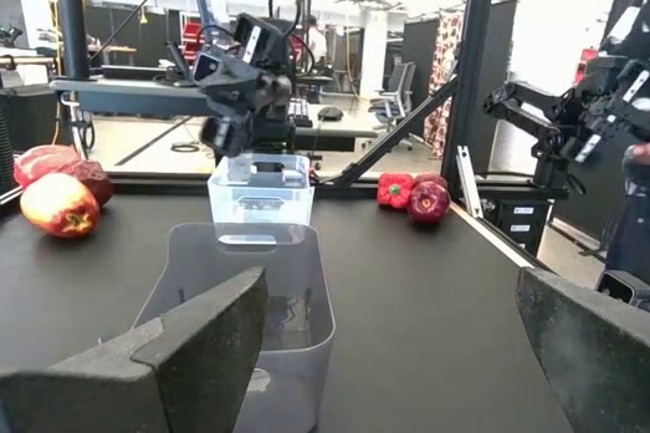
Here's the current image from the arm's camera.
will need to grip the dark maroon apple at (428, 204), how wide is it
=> 6.6 centimetres
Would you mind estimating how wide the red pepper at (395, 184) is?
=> Something like 5.8 centimetres.
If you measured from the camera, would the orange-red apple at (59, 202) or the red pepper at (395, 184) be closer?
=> Going with the orange-red apple.
